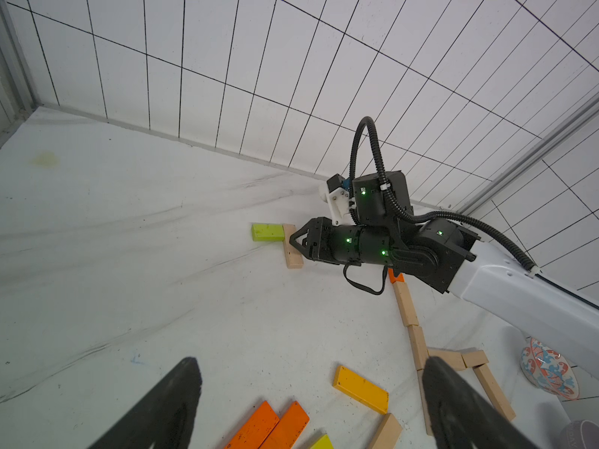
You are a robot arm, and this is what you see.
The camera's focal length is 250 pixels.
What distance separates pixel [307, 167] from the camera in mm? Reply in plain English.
Looks like 674 mm.
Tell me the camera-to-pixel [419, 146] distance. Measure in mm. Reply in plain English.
664 mm, roughly.
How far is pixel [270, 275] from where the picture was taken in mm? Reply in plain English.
Pixel [270, 275] sits about 450 mm away.
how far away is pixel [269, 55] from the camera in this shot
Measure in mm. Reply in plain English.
The depth is 474 mm.
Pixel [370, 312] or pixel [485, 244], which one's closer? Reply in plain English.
I'd say pixel [485, 244].
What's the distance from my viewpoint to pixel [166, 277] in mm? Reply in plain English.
Depth: 382 mm.
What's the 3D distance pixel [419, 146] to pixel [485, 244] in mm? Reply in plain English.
That's roughly 439 mm.
